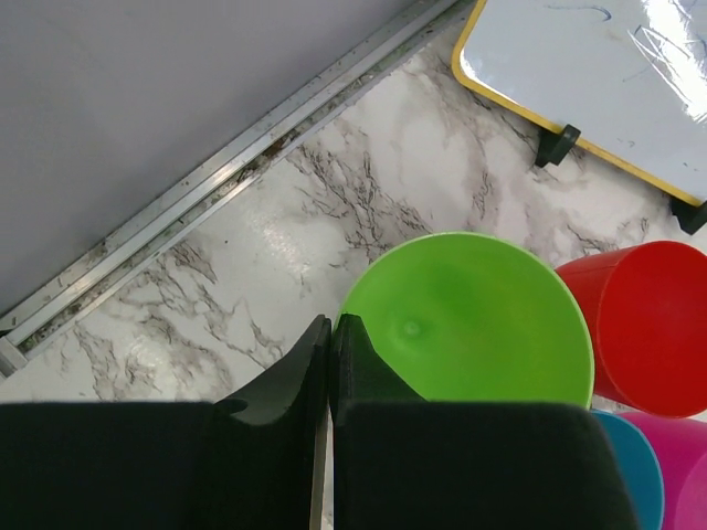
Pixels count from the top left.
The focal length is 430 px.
**So how far away from us is the point at (261, 55) in this picture, in m? No need to be exact.**
around 0.28 metres

**Which one is closer to the lens, the point at (386, 300) or the point at (536, 327), in this image?**
the point at (536, 327)

**How far is the point at (645, 505) from the point at (239, 310), in m? No need to be exact.**
around 0.27 metres

**What's the camera's distance to the point at (645, 505), in m? No need to be exact.**
around 0.20 metres

**quick q: the point at (402, 138) farther from cam than the point at (291, 21)? True or false?**
true

